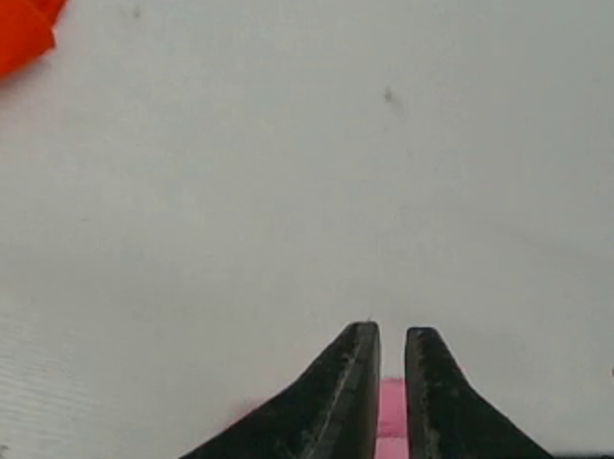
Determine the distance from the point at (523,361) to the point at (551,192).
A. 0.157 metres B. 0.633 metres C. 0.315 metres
A. 0.157 metres
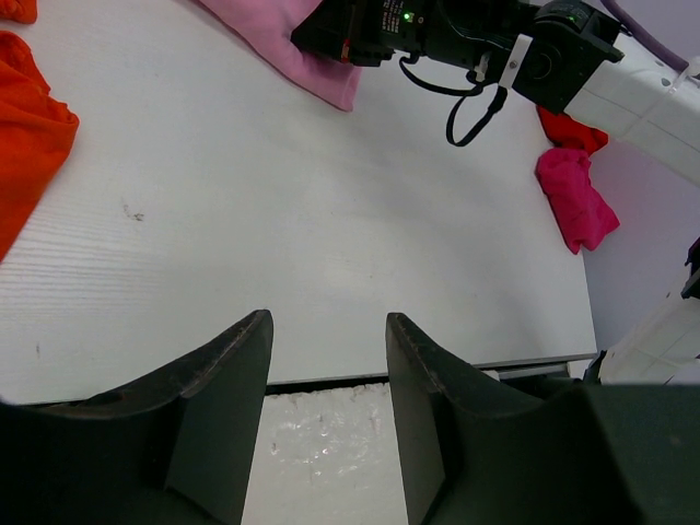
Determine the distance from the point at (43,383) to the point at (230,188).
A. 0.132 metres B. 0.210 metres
B. 0.210 metres
